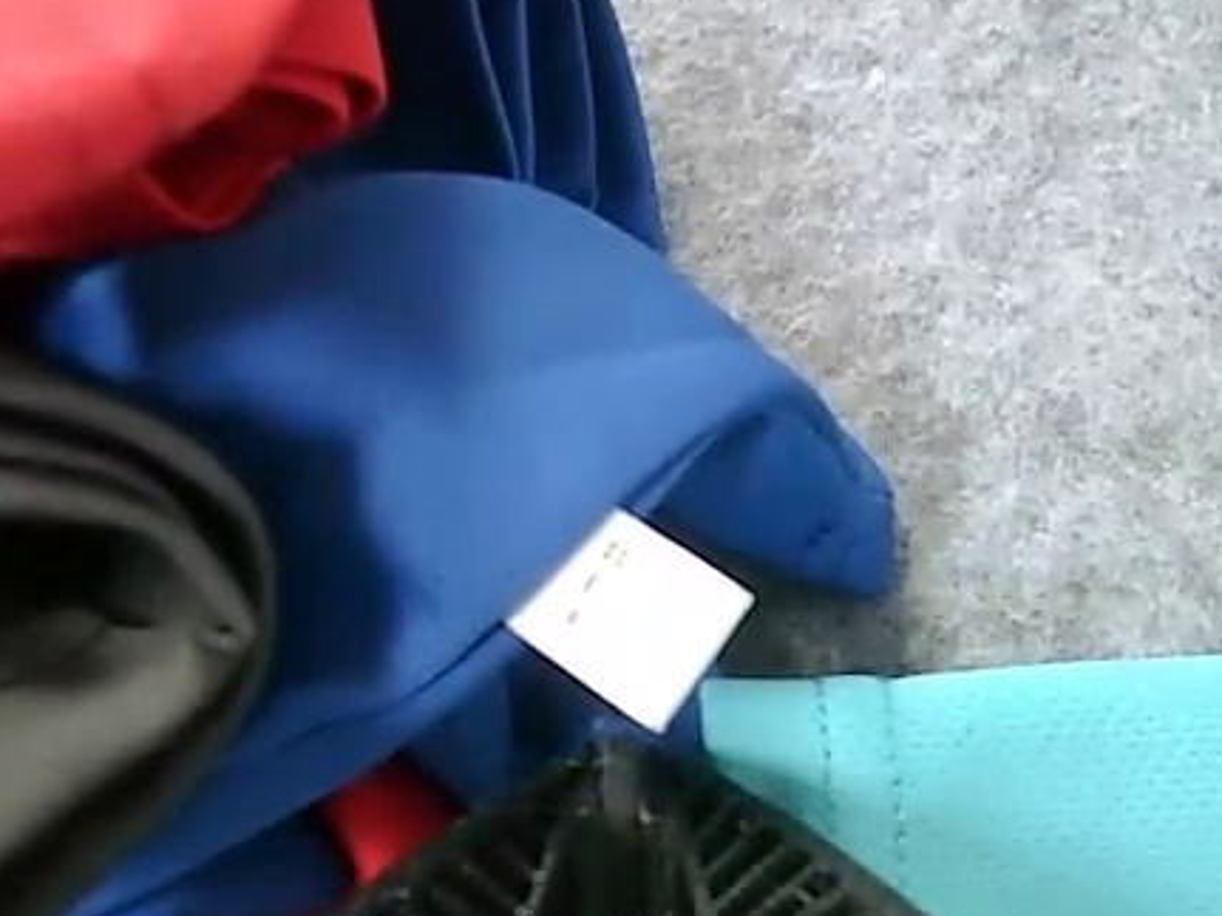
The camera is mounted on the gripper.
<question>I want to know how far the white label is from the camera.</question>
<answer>about 4.3 in</answer>
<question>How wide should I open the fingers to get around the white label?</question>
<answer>about 0.6 in</answer>
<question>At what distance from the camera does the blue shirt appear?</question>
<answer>about 4.5 in</answer>
